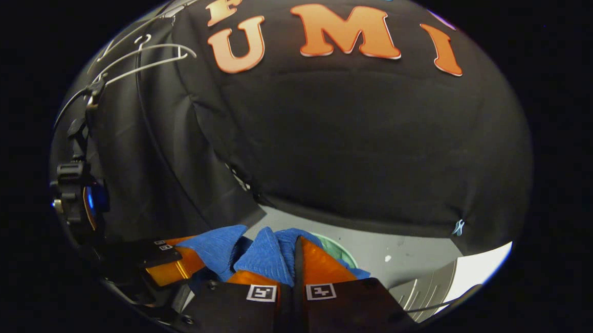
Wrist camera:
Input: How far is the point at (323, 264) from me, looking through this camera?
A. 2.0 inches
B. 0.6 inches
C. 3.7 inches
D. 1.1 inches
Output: C.
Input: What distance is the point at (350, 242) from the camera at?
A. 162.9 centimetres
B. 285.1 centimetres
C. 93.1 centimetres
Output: C.
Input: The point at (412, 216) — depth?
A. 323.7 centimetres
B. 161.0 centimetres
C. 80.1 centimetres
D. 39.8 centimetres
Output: C.
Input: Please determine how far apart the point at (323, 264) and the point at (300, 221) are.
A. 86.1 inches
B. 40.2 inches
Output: B.
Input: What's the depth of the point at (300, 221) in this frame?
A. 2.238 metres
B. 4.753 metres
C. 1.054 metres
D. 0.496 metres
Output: C.
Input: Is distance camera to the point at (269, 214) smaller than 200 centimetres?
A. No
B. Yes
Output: B.
